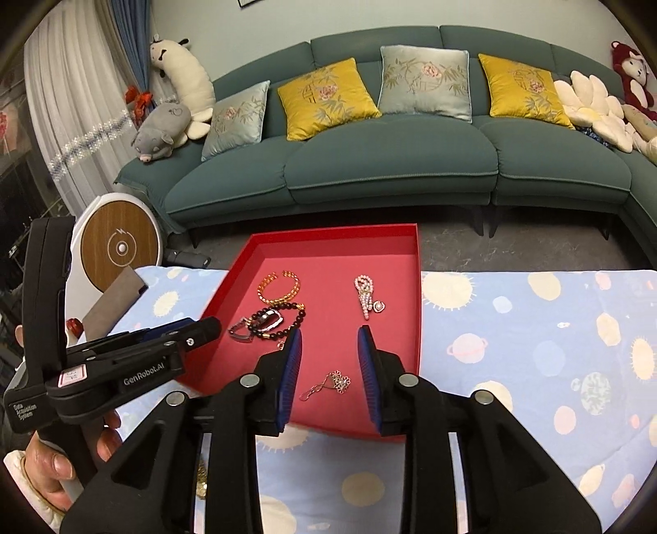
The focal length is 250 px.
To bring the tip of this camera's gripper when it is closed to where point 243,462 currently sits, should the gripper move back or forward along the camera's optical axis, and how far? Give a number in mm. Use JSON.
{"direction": "back", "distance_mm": 83}

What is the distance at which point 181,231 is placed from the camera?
118.8 centimetres

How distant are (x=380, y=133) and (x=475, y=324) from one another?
75.4cm

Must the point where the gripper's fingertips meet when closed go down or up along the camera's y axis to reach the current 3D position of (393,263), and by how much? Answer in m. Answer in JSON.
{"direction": "up", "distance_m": 0.040}

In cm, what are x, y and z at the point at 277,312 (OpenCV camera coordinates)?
(-6.1, 5.4, 29.3)

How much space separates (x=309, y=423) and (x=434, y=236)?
868mm

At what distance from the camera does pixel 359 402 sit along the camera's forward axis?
207mm

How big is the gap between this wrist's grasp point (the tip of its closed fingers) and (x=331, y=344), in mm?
140

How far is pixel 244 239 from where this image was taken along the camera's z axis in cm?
123.4

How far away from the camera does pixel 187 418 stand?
0.06m

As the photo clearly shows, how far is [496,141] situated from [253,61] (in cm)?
138.5

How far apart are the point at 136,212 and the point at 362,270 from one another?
1.18 metres

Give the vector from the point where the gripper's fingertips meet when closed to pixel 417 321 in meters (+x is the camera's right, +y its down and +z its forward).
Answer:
(0.081, 0.014, 0.093)

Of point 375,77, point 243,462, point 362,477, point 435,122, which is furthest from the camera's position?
point 375,77

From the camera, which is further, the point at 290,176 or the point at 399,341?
the point at 290,176

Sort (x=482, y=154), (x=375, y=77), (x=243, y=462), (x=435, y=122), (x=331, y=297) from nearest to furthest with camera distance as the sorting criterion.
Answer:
(x=243, y=462)
(x=331, y=297)
(x=482, y=154)
(x=435, y=122)
(x=375, y=77)

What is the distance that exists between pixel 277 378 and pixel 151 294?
480 mm

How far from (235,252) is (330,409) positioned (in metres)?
1.09

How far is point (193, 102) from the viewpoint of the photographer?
1.26 meters

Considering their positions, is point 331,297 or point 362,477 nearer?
point 362,477

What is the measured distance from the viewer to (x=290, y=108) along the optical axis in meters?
1.01

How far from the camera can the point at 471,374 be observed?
0.19m

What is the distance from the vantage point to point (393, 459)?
16.0 cm

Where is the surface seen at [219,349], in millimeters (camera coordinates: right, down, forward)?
(-139, 105, 287)

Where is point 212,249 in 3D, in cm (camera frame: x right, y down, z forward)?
(-62.8, -9.4, 126.1)

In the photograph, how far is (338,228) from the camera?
32.8 centimetres

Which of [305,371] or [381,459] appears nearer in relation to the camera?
[381,459]
